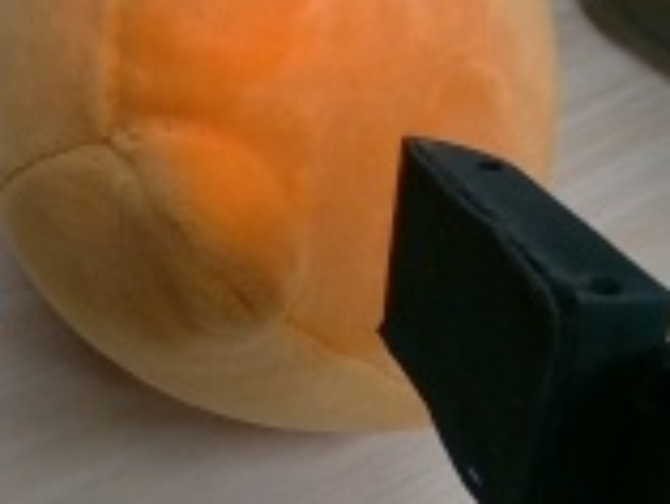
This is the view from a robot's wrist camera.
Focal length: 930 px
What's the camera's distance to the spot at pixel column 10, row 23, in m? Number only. 0.13
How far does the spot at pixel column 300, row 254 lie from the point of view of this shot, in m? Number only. 0.12
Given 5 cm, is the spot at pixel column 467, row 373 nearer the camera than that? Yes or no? no
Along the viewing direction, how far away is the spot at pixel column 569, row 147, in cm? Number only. 30
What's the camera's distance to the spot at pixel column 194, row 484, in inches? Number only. 8
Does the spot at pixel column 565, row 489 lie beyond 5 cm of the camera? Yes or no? yes
